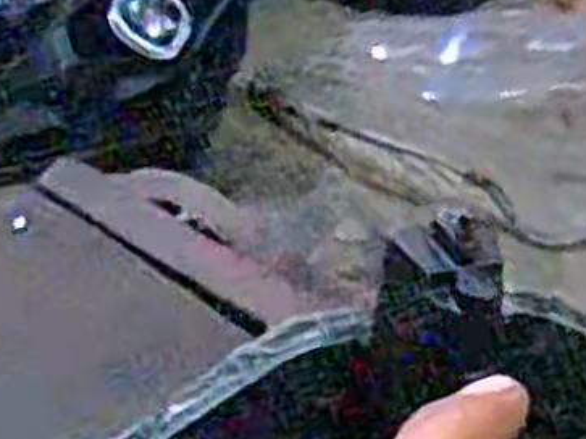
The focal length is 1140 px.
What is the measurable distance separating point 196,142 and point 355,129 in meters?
0.128

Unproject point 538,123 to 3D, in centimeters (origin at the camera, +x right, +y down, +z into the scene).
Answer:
(19.4, -7.6, 92.1)

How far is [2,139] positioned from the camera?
2.915 ft

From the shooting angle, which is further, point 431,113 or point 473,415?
point 431,113

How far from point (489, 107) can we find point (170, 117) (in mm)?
255

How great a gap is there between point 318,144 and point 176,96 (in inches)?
4.71

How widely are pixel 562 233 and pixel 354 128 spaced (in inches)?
7.11

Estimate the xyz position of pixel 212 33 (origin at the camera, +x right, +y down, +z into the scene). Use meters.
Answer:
(-0.065, -0.149, 0.919)

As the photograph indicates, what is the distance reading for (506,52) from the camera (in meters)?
0.949

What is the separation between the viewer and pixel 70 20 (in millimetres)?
900

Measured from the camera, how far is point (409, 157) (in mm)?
901

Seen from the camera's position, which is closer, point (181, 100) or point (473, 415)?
point (473, 415)

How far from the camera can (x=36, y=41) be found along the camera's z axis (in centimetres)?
90.7

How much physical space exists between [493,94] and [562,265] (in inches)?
7.44

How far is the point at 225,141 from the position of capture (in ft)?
2.995

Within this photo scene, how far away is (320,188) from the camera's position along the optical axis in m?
0.895

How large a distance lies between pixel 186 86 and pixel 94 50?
7.8cm

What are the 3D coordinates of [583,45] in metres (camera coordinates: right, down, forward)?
(0.237, -0.142, 0.956)

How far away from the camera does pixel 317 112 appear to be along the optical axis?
924mm

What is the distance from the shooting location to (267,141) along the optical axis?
91.6cm
